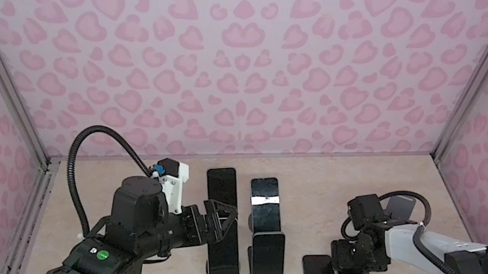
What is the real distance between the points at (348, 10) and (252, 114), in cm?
35.3
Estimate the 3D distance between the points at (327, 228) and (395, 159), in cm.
35.6
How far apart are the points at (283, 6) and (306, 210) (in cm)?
50.7
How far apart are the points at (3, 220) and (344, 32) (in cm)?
96.4
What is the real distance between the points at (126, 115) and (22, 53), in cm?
28.9
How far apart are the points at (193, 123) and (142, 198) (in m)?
0.646
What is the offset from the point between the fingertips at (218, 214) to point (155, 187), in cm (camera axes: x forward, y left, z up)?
-16.6, 8.7, 4.7
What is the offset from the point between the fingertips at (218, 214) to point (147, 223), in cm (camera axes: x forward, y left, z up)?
-16.7, 9.9, -0.4
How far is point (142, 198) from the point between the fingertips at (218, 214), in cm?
21.7
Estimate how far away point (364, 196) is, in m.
0.828
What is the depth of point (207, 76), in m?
1.059
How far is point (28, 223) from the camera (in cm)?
111.5
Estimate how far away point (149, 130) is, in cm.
118.4
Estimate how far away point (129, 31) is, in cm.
96.8
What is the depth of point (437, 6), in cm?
93.1
